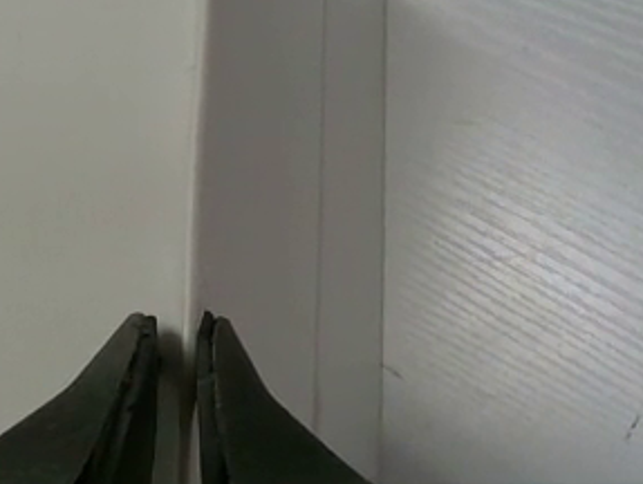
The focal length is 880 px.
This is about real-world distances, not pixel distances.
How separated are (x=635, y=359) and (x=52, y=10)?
199 millimetres

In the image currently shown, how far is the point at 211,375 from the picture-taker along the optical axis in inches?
4.42

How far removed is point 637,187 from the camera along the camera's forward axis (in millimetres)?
280

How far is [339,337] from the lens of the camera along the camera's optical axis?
22.8cm

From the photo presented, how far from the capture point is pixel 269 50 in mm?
180

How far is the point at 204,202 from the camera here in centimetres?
14.4

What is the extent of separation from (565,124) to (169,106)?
0.176 m

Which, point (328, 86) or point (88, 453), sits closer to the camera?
point (88, 453)

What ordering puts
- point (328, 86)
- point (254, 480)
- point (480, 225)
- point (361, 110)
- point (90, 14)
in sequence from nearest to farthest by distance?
1. point (254, 480)
2. point (90, 14)
3. point (328, 86)
4. point (361, 110)
5. point (480, 225)

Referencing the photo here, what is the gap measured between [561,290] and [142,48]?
0.174m

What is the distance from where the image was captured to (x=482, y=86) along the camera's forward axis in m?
0.298

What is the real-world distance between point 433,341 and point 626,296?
5.9cm

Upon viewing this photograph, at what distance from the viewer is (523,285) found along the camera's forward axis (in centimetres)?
28.4

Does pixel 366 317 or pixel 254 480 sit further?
pixel 366 317

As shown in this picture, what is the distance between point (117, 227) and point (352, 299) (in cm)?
10.9

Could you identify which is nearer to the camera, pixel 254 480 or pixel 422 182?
pixel 254 480

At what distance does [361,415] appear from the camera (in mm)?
255

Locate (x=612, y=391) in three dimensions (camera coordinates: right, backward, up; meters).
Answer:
(0.086, -0.272, -0.044)

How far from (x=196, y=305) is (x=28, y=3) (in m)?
0.067

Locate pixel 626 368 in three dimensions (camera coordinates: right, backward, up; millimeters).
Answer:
(90, -272, -38)

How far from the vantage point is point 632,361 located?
272mm

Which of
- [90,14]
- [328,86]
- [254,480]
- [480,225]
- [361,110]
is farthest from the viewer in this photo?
[480,225]

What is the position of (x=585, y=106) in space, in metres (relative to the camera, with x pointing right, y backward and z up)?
(0.083, -0.288, 0.043)
